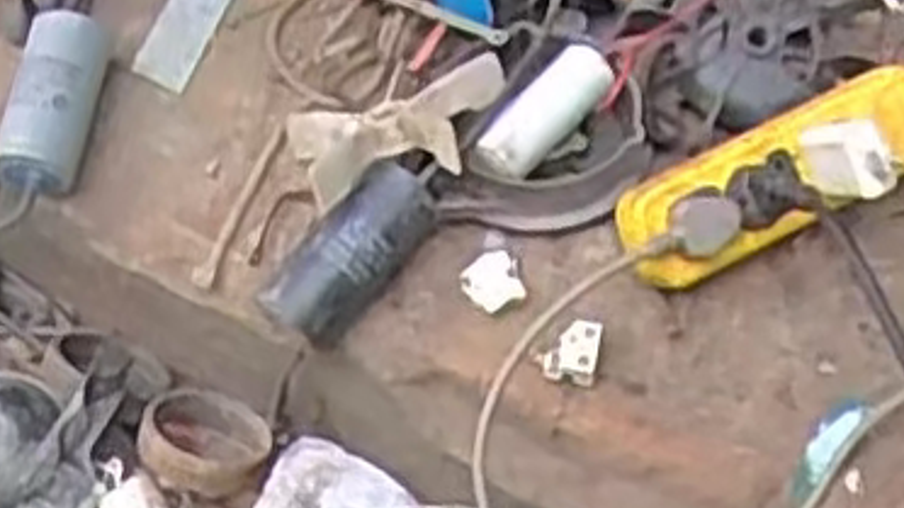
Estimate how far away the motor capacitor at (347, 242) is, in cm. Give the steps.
Edges: (426, 167), (287, 330)
Real size ≈ 11.9 cm
Size in the image = √((426 − 287)² + (330 − 167)²) = 214 px
Focal length ≈ 1510 px
Depth = focal length × real size ÷ size in the image = 1510 × 11.9 ÷ 214 = 84.0 cm
